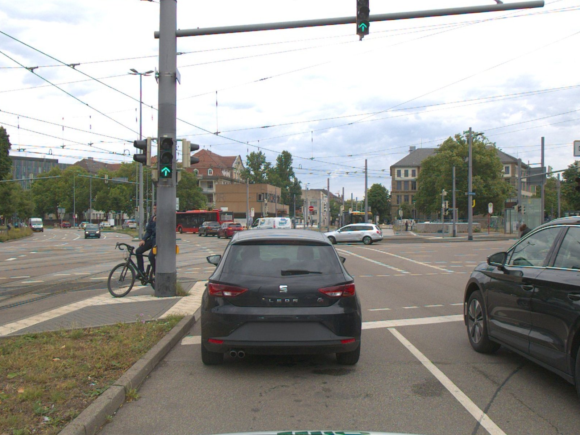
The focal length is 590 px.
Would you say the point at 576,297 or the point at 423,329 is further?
the point at 423,329

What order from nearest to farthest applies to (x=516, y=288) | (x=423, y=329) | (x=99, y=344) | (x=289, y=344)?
1. (x=289, y=344)
2. (x=516, y=288)
3. (x=99, y=344)
4. (x=423, y=329)

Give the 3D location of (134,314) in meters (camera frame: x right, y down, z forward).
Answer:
(-2.63, 1.55, 9.90)

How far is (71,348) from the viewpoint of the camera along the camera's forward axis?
6.78 meters

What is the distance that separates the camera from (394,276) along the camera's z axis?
59.8 ft

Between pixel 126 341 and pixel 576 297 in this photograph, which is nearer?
pixel 576 297

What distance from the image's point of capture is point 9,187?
6241cm

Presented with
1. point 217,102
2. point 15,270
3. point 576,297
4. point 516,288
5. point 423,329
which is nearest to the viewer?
point 576,297

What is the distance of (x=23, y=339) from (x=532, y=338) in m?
5.96

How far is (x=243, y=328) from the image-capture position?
5.56 m

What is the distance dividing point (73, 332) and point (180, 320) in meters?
1.46

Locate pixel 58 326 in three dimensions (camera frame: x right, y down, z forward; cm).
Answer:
(-346, 156, 878)

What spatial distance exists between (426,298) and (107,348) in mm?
7751

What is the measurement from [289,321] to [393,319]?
4.39 metres

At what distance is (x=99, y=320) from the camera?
9.27 m

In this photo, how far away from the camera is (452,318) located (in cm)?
992

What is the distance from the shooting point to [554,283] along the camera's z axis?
17.5 ft

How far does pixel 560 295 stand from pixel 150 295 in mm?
9048

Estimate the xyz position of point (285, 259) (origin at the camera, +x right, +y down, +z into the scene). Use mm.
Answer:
(-40, 387, 5739)

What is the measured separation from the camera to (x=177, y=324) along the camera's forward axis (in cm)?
814

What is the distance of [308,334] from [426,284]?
423 inches

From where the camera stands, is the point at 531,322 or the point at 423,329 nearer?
the point at 531,322

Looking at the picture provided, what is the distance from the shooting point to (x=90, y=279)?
17125mm
